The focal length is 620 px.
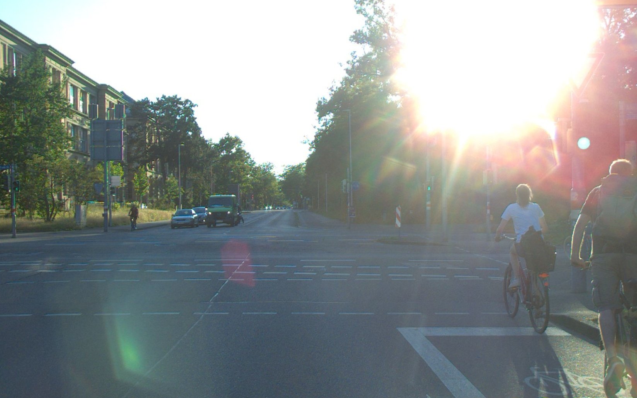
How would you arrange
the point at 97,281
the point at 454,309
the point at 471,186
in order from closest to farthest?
the point at 454,309 → the point at 97,281 → the point at 471,186

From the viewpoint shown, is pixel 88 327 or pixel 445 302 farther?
pixel 445 302

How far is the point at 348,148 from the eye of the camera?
53.0m

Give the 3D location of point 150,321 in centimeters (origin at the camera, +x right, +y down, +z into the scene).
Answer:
(-225, 156, 832)

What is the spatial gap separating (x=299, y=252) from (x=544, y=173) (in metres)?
26.8

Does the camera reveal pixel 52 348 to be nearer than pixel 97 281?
Yes

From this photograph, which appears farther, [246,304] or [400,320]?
[246,304]

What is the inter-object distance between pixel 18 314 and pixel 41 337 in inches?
67.2

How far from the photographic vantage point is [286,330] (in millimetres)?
7629

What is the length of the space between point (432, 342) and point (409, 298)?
3309mm

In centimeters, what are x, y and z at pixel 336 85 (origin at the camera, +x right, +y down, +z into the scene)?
(160, -966, 5577)

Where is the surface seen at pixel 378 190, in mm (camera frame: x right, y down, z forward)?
(4527, -598, 47398)

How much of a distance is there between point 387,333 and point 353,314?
1.38m

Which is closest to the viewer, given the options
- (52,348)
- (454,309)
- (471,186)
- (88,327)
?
(52,348)

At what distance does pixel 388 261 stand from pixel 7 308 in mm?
9818

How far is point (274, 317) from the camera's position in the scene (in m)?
8.49

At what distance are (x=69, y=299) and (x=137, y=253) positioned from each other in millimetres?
10034

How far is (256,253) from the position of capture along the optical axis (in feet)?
64.2

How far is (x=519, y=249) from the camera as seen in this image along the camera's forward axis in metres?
7.90

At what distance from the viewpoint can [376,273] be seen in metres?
13.9

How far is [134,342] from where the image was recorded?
22.7 feet

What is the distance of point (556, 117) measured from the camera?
55.3 m

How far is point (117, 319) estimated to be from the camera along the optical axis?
27.7 ft
